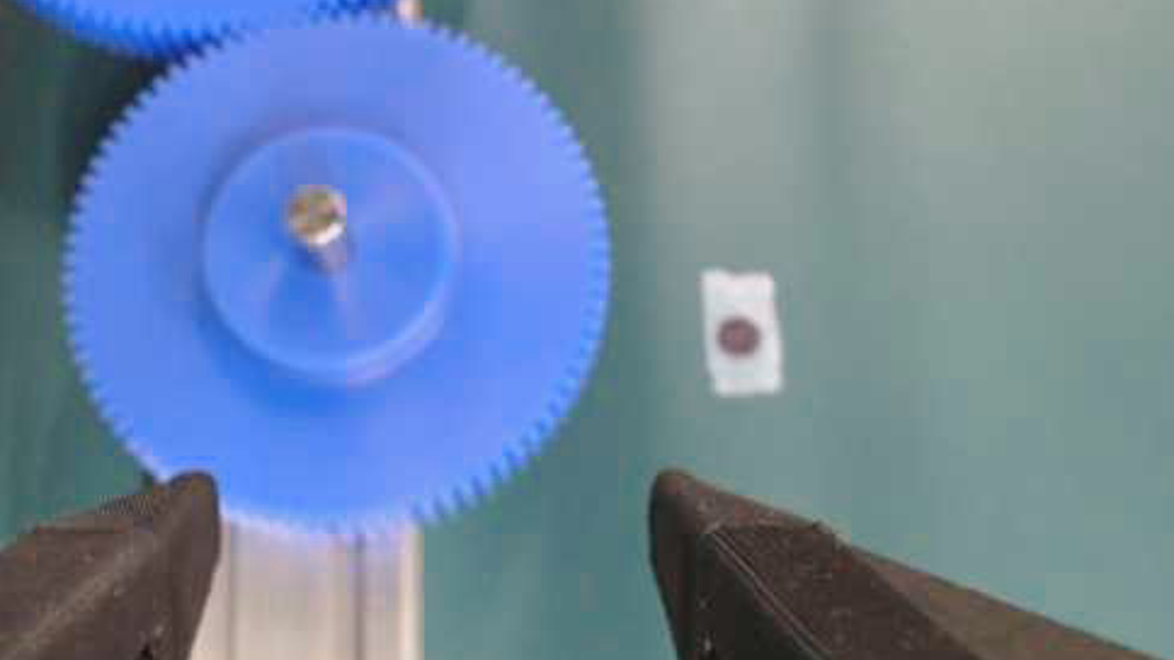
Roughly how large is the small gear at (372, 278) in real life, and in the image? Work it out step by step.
Real size ≈ 12.0 cm
Edges: (70, 232), (605, 314)
Apparent size = √((605 − 70)² + (314 − 232)²) = 541 px
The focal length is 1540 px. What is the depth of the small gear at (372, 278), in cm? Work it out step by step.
Depth = focal length × real size ÷ apparent size = 1540 × 12.0 ÷ 541 = 34.2 cm
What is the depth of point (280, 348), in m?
0.324
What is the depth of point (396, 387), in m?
0.330
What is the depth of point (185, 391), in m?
0.334
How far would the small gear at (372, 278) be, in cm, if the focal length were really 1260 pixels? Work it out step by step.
Depth = focal length × real size ÷ apparent size = 1260 × 12.0 ÷ 541 = 27.9 cm
